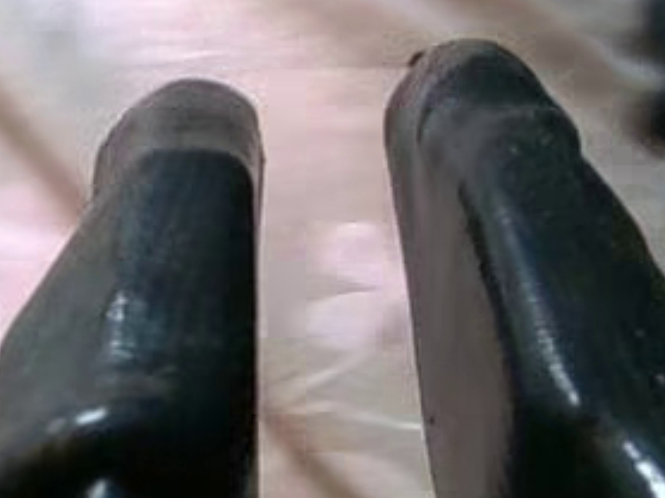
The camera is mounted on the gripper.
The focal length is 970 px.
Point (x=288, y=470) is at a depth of 0.192m.
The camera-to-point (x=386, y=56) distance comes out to 0.234m.
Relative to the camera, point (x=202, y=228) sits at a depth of 0.066m.
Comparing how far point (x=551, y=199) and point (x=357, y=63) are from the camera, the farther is point (x=357, y=63).
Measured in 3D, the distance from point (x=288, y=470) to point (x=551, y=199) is 0.135m.
